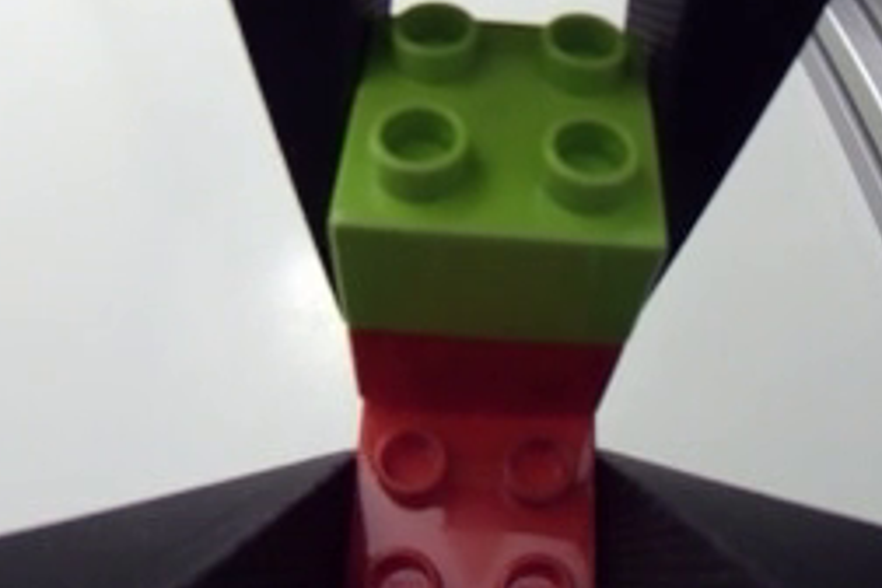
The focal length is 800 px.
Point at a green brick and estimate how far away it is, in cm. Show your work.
Location: (498, 222)
Edges: (341, 162), (658, 184)
Apparent span = sqrt((658 - 341)**2 + (184 - 162)**2) = 318 px
Actual span ~ 3.0 cm
Distance from the camera = focal length * actual span / apparent span = 800 * 3.0 / 318 = 7.5 cm
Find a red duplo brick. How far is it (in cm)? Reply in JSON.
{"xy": [477, 505], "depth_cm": 9.9}
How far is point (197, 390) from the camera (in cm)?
26.9
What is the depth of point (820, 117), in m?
0.328
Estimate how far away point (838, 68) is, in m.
0.310
